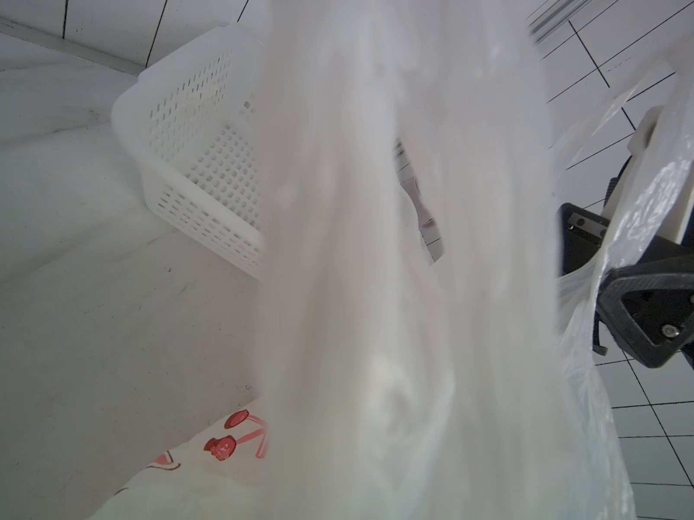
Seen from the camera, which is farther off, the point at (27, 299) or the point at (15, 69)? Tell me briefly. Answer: the point at (15, 69)
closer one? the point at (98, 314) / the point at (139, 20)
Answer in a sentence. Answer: The nearer one is the point at (98, 314).
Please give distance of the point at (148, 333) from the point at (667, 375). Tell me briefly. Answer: About 0.816m, straight-line.
